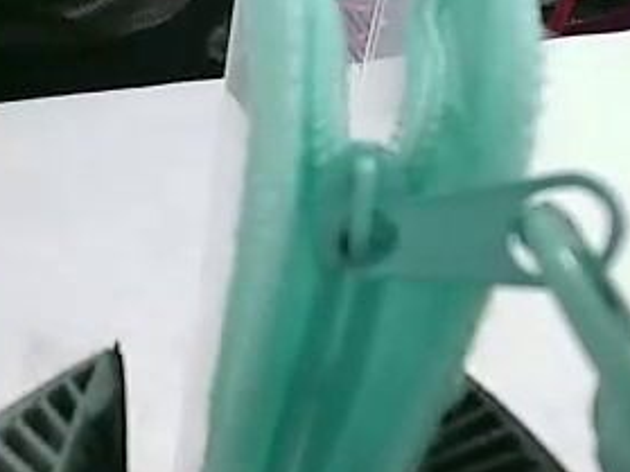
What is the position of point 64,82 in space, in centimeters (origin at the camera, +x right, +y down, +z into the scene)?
(-24.0, -14.8, 95.5)

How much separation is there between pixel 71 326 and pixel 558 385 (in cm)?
17.1

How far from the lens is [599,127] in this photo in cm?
51.5

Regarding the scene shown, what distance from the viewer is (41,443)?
115mm

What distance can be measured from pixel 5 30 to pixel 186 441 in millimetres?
671

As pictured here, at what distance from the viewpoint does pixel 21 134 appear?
0.461 m

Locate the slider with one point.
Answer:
(459, 229)

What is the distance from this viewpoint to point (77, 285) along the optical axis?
0.381 m

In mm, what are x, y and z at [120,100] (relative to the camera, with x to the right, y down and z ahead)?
(-95, -67, 492)

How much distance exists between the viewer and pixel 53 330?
1.185ft

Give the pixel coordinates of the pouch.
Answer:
(346,312)

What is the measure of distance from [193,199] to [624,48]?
0.930ft

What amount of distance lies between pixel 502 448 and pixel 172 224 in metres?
0.322

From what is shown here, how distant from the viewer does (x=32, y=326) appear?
1.185 feet

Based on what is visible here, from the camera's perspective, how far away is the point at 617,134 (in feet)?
1.675

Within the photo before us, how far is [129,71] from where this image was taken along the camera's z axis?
3.169 feet
